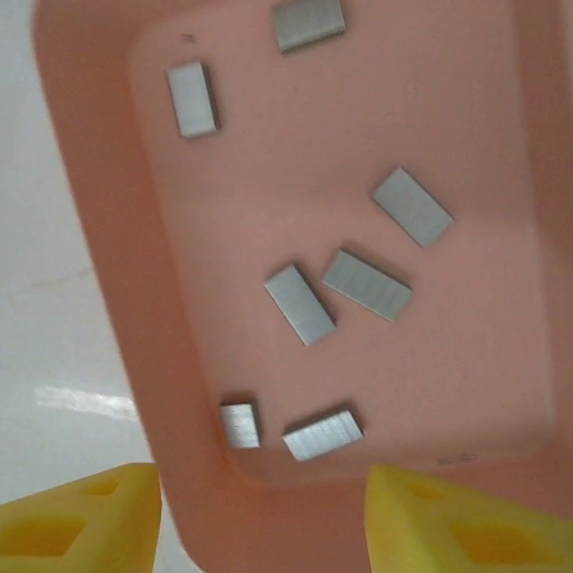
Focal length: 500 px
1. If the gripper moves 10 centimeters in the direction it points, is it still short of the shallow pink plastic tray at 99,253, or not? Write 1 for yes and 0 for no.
0
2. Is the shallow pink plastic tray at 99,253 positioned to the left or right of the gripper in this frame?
The shallow pink plastic tray at 99,253? left.
